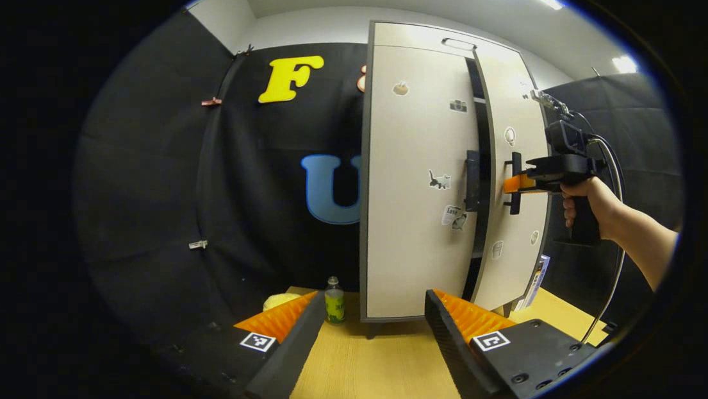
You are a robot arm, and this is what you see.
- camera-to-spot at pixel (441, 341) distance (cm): 8.7
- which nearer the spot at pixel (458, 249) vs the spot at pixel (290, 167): spot at pixel (458, 249)
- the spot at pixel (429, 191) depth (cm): 41.9
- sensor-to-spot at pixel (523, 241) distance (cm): 38.7
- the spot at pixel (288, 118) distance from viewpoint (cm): 79.6
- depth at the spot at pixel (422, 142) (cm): 41.0
